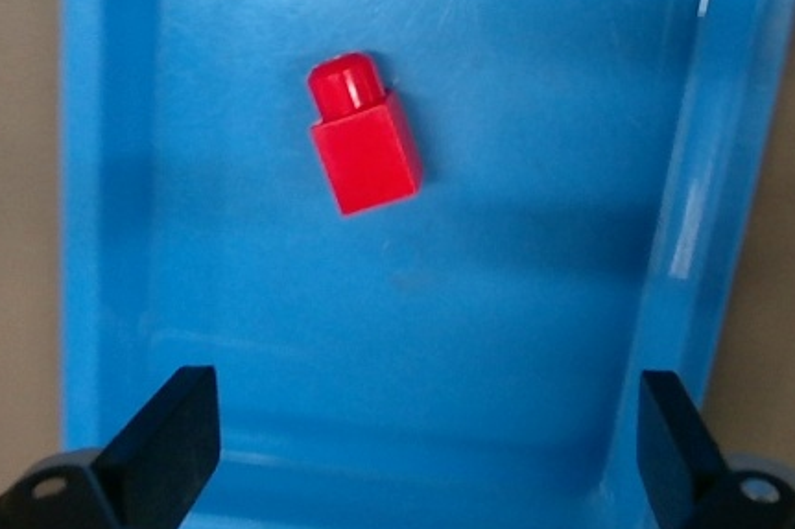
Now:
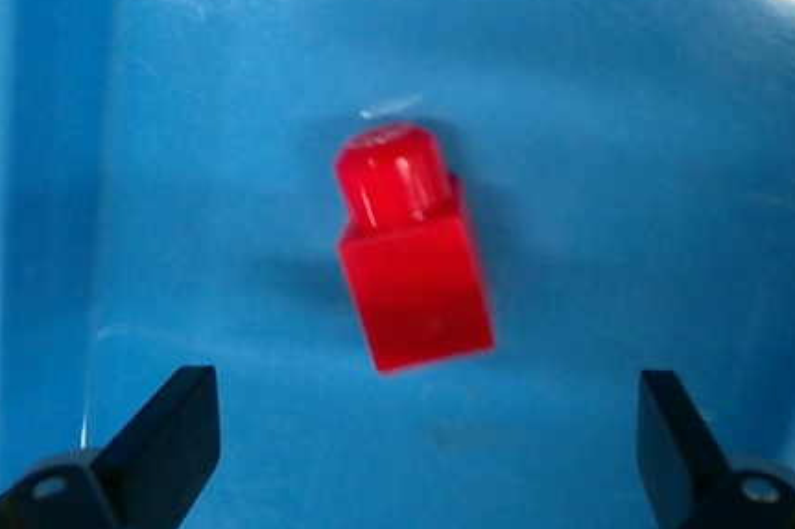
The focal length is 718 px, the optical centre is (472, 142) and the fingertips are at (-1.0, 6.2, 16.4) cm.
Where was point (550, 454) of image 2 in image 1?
[475, 290]
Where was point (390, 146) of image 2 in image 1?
[340, 63]
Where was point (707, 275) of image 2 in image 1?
[571, 147]
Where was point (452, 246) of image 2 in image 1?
[382, 123]
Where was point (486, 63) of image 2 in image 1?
[406, 11]
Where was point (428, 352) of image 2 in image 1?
[374, 199]
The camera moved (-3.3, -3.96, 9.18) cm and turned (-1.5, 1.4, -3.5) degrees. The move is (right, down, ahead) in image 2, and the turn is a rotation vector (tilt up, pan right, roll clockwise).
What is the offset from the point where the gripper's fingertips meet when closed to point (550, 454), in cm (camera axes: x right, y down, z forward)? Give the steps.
Match in image 1: (475, 290)
Lens distortion: small
With the camera's turn undone = (475, 290) rotated by (1.5, -1.4, 3.5) degrees = (449, 270)
Disparity in y = 270 - 454 = -184 px
Pixels from centre = 270 - 142 = 128 px
Depth = (focal length × move down - pixels from centre × move ahead) / disparity = (718 × (-3.96) - 128 × 9.18) / (-184) = (-2843.28 - 1175.04) / (-184) = -4018.32 / (-184) = 21.8 cm
Right of the camera = (x - centre x) × depth / focal length = (550 - 472) × 21.8 / 718 = 2.4 cm
Down from the camera = (y - centre y) × depth / focal length = (454 - 142) × 21.8 / 718 = 9.5 cm
Offset = (right, down, depth) - fingertips = (2.4, 9.5, 21.8) - (-1.0, 6.2, 16.4) = (3.4, 3.3, 5.4) cm
If I closed now, would that point be between the fingertips? no
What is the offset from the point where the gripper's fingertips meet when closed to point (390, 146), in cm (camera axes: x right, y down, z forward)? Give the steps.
Match in image 1: (340, 63)
Lens distortion: small
With the camera's turn undone = (340, 63) rotated by (1.5, -1.4, 3.5) degrees = (327, 35)
Disparity in y = 35 - 146 = -111 px
Pixels from centre = 35 - 142 = -107 px
Depth = (focal length × move down - pixels from centre × move ahead) / disparity = (718 × (-3.96) - (-107) × 9.18) / (-111) = (-2843.28 - (-982.26)) / (-111) = -1861.02 / (-111) = 16.8 cm
Right of the camera = (x - centre x) × depth / focal length = (390 - 472) × 16.8 / 718 = -1.9 cm
Down from the camera = (y - centre y) × depth / focal length = (146 - 142) × 16.8 / 718 = 0.1 cm
Offset = (right, down, depth) - fingertips = (-1.9, 0.1, 16.8) - (-1.0, 6.2, 16.4) = (-0.9, -6.1, 0.4) cm
If I closed now, would that point be between the fingertips? no
